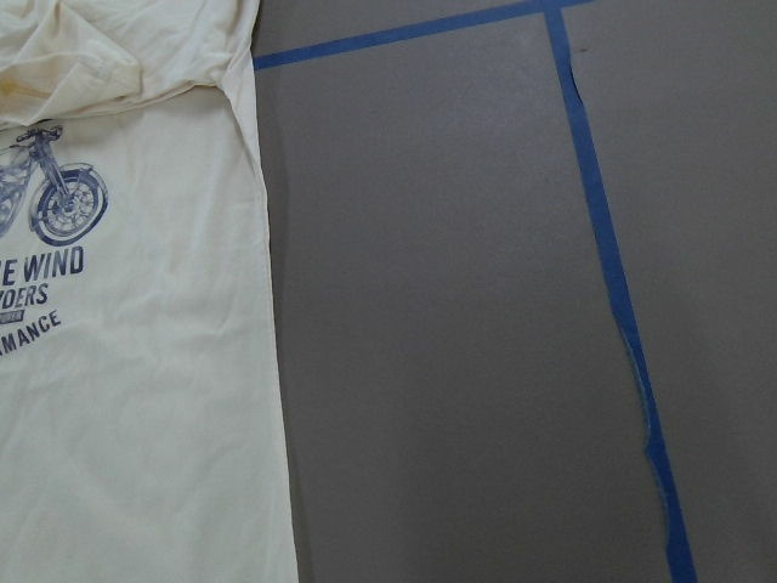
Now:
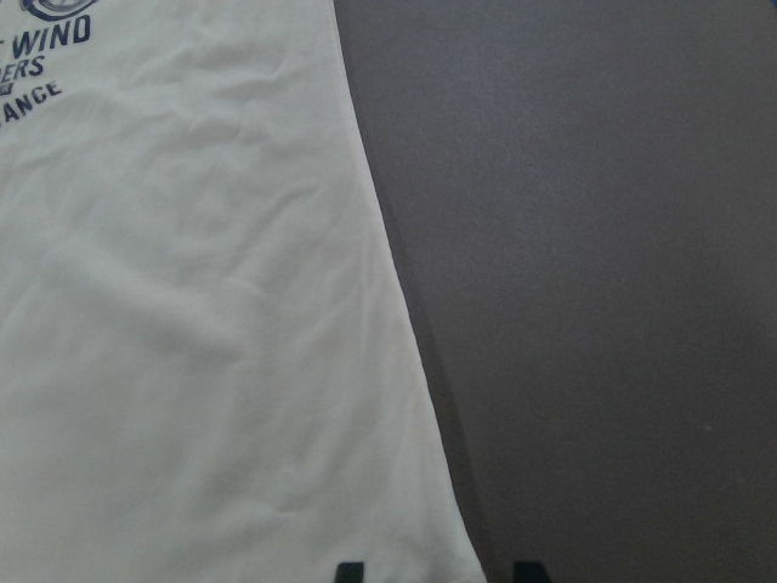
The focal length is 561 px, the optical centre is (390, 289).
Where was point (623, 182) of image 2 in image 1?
[462, 472]
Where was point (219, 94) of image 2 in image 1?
[178, 343]
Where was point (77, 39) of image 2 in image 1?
[73, 270]
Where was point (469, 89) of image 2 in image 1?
[364, 366]
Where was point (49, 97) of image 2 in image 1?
[51, 327]
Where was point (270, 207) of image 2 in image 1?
[209, 456]
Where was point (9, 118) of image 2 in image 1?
[22, 342]
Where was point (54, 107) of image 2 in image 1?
[55, 337]
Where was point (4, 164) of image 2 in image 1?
[19, 387]
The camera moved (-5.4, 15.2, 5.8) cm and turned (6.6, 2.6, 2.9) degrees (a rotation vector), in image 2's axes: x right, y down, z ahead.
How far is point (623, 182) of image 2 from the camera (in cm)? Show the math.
Match in image 1: (462, 472)
Lens distortion: small
Without the rotation = (462, 472) rotated by (-6.6, -2.6, -2.9) degrees = (450, 542)
Parallax in y = 542 - 182 = 360 px
Pixels from centre = 542 - 289 = 253 px
Depth = (focal length × move down - pixels from centre × move ahead) / parallax = (561 × 15.2 - 253 × 5.8) / 360 = (8527.2 - 1467.4) / 360 = 7059.8 / 360 = 19.6 cm
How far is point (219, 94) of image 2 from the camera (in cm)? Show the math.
Match in image 1: (178, 343)
Lens distortion: small
Without the rotation = (178, 343) rotated by (-6.6, -2.6, -2.9) degrees = (149, 423)
Parallax in y = 423 - 94 = 329 px
Pixels from centre = 423 - 289 = 134 px
Depth = (focal length × move down - pixels from centre × move ahead) / parallax = (561 × 15.2 - 134 × 5.8) / 329 = (8527.2 - 777.2) / 329 = 7750 / 329 = 23.6 cm
